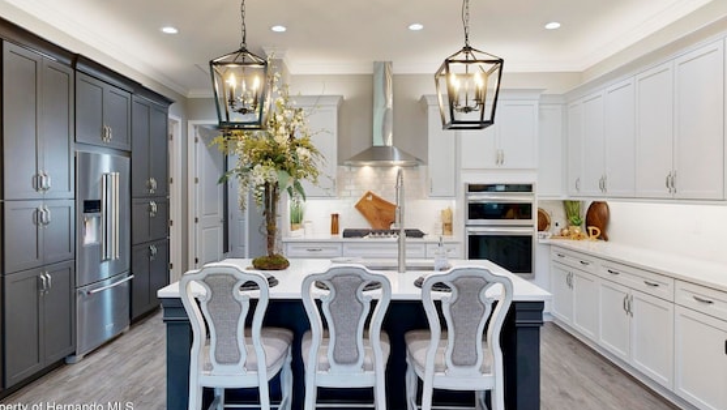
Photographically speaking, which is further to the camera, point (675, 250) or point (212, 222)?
point (212, 222)

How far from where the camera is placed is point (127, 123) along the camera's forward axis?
14.0 feet

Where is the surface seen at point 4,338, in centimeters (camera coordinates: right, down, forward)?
(-244, 91, 285)

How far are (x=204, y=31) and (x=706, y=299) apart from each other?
4594 millimetres

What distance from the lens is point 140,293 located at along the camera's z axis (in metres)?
4.54

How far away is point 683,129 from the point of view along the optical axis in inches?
129

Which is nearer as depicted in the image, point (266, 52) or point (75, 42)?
point (75, 42)

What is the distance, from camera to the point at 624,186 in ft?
13.1

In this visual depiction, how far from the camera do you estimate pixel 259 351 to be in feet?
6.93

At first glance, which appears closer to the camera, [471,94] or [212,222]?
[471,94]

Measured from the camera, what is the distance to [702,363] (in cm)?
276

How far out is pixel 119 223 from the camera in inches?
160

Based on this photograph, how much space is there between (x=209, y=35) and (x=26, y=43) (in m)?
1.64

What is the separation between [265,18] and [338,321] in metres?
3.00

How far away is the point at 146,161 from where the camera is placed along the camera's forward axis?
463 cm

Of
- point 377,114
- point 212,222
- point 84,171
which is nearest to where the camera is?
point 84,171

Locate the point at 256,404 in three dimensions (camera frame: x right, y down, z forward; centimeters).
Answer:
(-65, 121, 261)

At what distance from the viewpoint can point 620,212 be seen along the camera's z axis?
14.9 feet

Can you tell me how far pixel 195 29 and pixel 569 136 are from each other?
13.9 ft

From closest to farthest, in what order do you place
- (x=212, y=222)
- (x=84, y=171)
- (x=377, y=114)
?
(x=84, y=171), (x=377, y=114), (x=212, y=222)

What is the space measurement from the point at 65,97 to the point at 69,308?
1741 millimetres

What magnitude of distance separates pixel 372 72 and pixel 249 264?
3.16 metres

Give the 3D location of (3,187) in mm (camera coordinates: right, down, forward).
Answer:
(-2454, -120, 2832)
